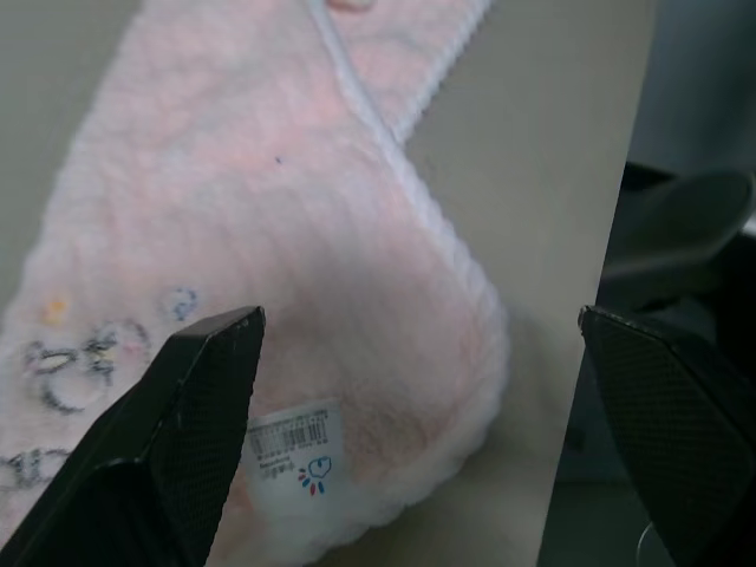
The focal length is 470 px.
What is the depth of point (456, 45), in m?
0.21
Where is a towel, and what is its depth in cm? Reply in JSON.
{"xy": [238, 171], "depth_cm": 17.1}
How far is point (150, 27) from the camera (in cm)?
22.3
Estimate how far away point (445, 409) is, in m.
0.13
